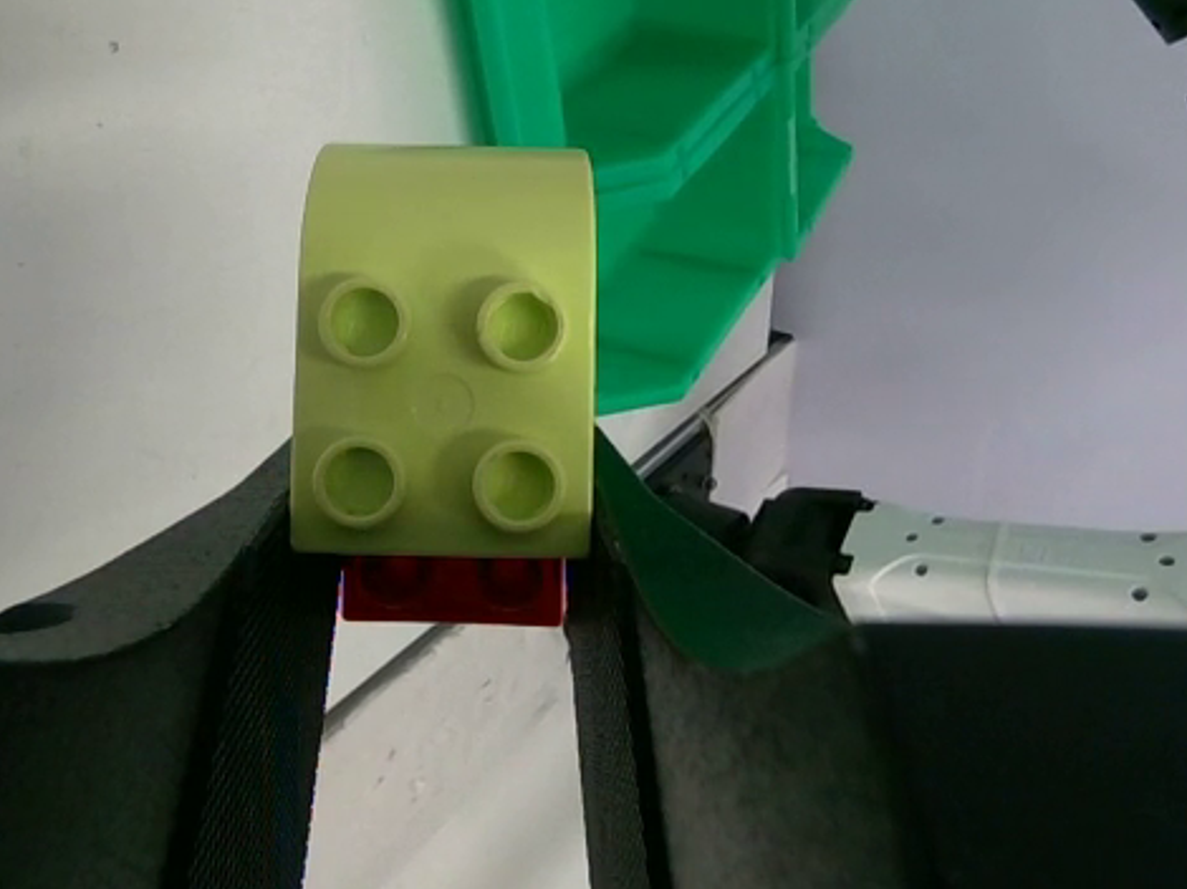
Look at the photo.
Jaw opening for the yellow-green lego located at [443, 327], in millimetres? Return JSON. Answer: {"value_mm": 31}
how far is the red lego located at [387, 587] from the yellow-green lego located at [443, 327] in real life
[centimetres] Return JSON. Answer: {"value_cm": 3.5}
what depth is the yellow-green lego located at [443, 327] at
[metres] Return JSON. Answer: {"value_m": 0.104}
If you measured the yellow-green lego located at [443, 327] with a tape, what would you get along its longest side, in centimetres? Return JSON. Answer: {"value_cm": 4.4}
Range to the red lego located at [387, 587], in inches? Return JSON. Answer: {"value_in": 4.6}
